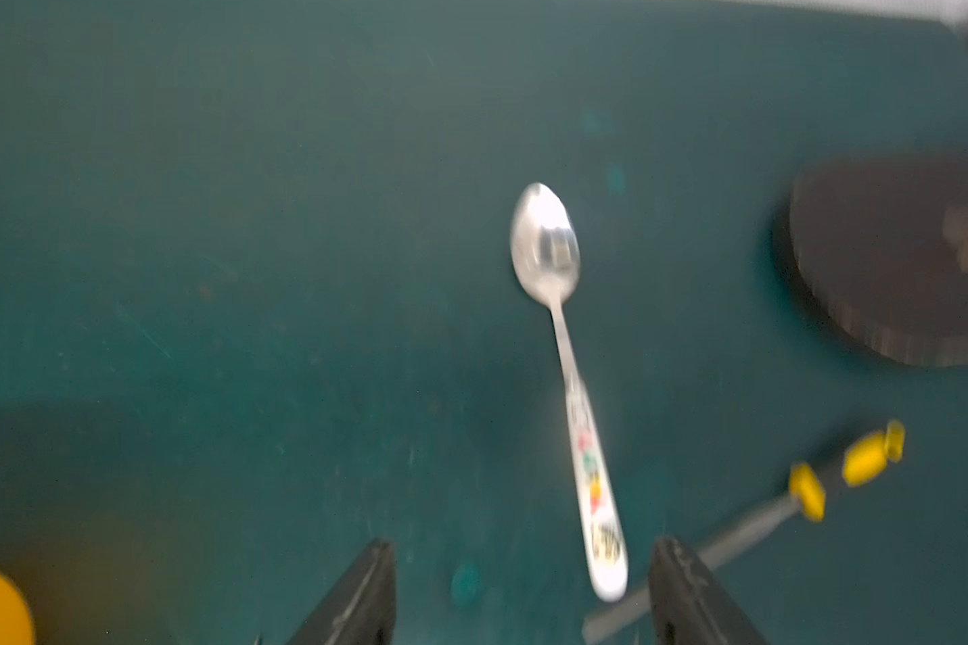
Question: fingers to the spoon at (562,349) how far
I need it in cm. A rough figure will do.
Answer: about 16 cm

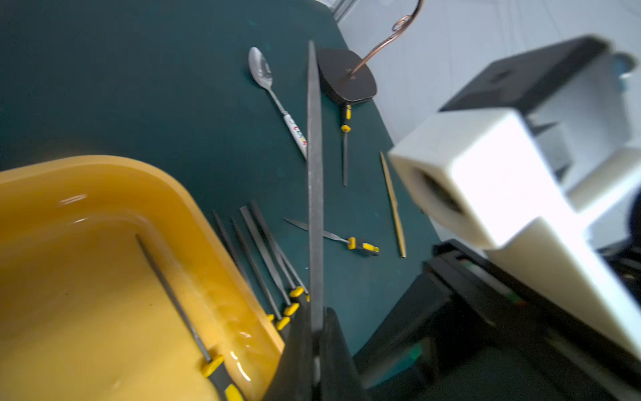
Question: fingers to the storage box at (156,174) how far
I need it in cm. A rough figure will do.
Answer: about 14 cm

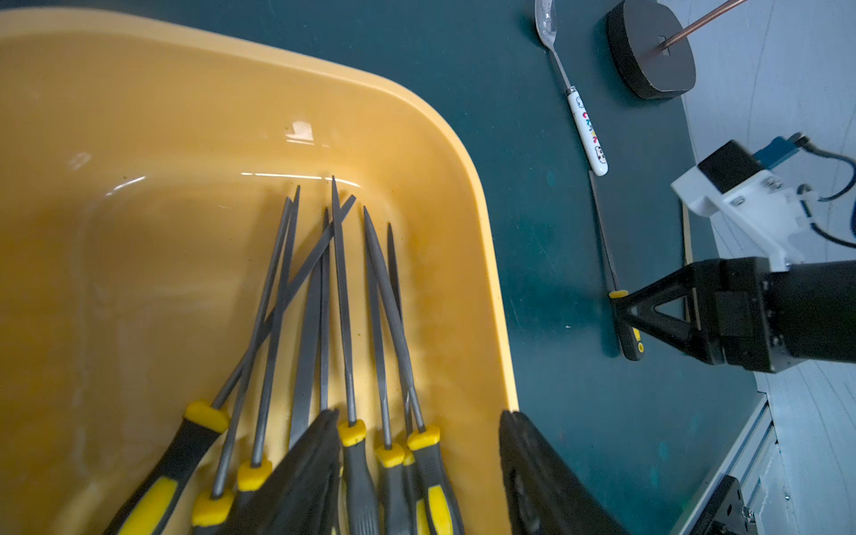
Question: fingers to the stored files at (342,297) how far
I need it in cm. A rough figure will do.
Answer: about 8 cm

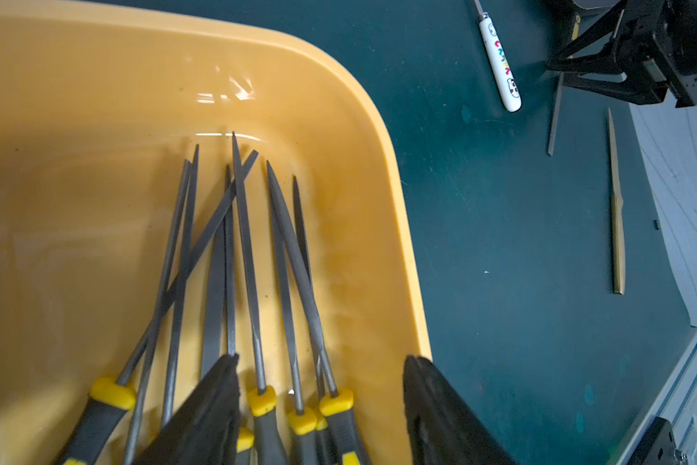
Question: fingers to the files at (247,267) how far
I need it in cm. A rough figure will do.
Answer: about 7 cm

